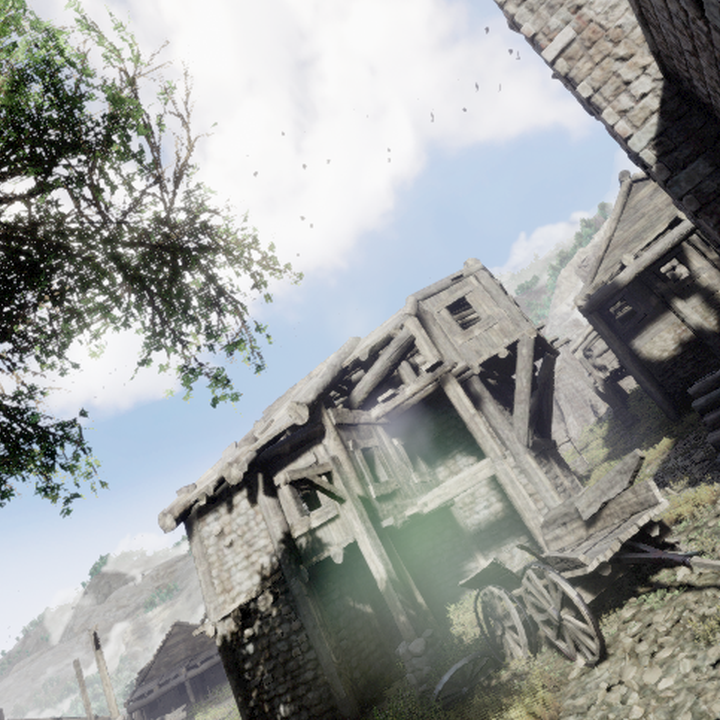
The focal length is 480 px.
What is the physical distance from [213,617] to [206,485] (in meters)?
3.23

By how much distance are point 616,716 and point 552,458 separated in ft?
39.0

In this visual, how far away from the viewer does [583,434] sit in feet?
114

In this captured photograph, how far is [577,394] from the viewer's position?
39.8 m

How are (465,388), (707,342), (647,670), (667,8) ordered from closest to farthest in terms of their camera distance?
(647,670) → (667,8) → (465,388) → (707,342)

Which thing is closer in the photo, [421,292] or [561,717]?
[561,717]

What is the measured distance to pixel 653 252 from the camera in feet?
56.6

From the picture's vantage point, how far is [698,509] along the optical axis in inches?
282

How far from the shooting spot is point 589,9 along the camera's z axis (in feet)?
32.9

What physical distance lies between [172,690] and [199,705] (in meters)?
4.74

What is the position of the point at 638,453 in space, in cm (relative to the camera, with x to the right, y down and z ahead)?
(367, 125, 615)

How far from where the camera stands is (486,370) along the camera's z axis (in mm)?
15009

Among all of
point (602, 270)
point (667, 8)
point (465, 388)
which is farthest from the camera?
point (602, 270)

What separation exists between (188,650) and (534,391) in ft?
127

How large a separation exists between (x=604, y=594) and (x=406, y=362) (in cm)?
1182

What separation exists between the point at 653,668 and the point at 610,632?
4.41 feet

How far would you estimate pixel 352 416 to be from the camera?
12.2 m

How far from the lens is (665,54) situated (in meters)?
7.92

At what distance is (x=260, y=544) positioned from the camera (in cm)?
1143

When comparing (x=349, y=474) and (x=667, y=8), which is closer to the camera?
(x=667, y=8)

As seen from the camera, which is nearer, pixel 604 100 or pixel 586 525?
pixel 586 525

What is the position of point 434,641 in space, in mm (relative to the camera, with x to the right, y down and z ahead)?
(1320, 4971, 8226)

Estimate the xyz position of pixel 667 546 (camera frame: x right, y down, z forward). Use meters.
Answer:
(4.28, 2.61, 6.47)
